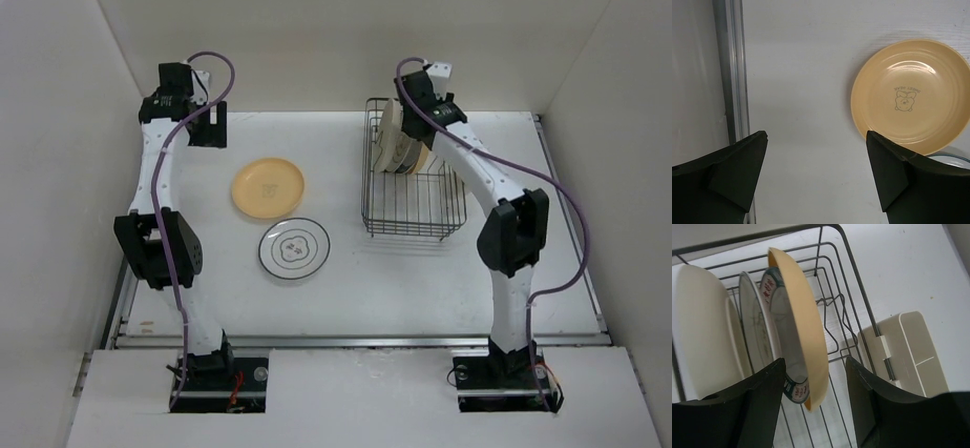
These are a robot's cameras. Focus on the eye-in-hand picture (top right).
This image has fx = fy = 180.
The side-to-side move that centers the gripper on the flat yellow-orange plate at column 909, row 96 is 15.9 centimetres to the right.
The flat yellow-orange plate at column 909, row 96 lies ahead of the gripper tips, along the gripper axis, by 14.3 centimetres.
